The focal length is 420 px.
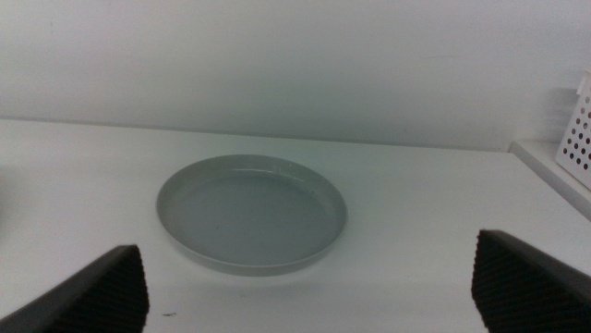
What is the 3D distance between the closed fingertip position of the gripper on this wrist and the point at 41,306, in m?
0.07

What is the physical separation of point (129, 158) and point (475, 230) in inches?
15.70

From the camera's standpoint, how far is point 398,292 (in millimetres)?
362

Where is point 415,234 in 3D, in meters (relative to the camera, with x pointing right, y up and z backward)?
(0.131, -0.068, -0.435)

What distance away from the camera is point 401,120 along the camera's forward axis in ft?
2.15

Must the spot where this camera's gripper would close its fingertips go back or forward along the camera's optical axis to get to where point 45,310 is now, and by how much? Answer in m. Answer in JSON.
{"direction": "back", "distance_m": 0.036}

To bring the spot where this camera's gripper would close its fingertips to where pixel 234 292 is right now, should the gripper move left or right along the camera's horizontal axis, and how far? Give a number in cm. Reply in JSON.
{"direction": "left", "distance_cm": 5.2}

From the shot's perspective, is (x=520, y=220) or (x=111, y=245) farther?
(x=520, y=220)

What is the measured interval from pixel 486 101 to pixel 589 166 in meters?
0.17

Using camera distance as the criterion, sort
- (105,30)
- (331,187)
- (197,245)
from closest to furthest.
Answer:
(197,245), (331,187), (105,30)

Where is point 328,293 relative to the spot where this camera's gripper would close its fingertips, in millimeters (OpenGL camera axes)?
(25, -72, -231)

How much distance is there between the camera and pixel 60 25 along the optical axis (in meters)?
0.54

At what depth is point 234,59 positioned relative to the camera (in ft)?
1.92

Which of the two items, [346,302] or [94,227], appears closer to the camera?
[346,302]

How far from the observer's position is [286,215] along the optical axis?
435 mm

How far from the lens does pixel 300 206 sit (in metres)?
0.45

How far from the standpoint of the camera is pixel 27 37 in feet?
1.79

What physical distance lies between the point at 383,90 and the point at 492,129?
0.664ft

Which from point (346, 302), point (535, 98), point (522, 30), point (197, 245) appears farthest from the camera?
point (535, 98)

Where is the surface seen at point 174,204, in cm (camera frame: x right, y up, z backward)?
(-11.7, -3.7, -42.6)

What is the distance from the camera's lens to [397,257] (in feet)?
1.31

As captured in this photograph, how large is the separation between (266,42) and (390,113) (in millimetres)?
220

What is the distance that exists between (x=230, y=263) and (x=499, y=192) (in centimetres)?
36.6

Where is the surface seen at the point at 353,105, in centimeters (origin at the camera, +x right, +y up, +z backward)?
(9.7, 9.5, -63.6)

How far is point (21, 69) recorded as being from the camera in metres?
0.57

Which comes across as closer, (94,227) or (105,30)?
(94,227)

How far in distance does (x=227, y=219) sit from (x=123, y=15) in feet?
1.04
